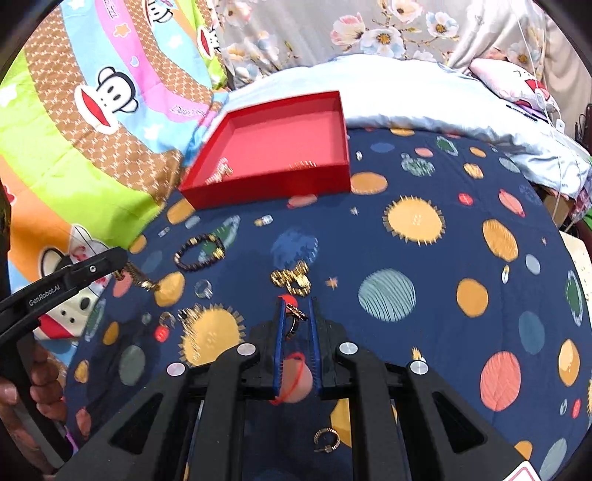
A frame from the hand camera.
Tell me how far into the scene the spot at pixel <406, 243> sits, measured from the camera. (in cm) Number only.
20.8

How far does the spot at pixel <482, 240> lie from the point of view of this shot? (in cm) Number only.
18.5

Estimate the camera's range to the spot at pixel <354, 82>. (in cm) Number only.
59.1

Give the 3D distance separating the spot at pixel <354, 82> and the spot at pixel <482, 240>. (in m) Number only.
0.672

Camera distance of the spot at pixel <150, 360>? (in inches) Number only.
7.1

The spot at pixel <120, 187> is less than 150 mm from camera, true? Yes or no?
no

